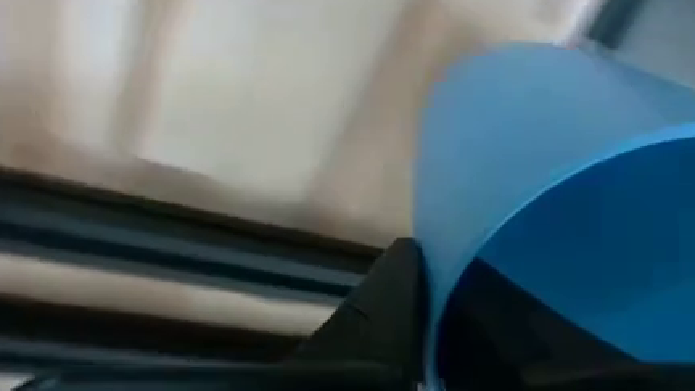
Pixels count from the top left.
Can you tell me which is farther away, point [76, 153] or the small round light-blue cup at [628, 256]?
point [76, 153]
Please report the distance between the lens and point [118, 124].
around 182 mm
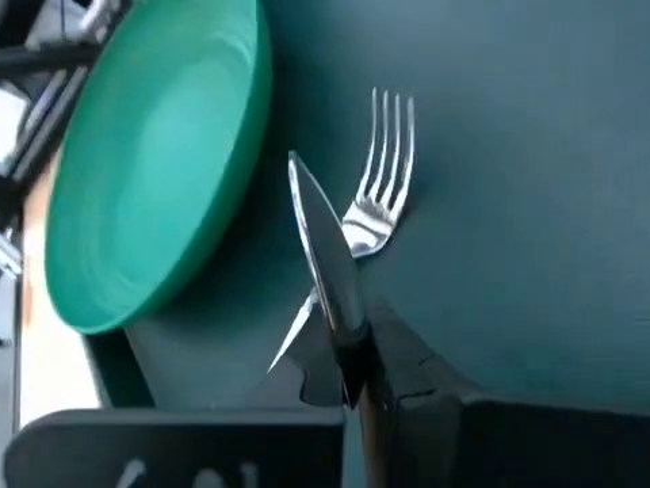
Can you tell me which is farther away, the bowl at [160, 163] or point [614, 301]?
the bowl at [160, 163]
Please report the distance between the lens and point [574, 357].
around 141 mm
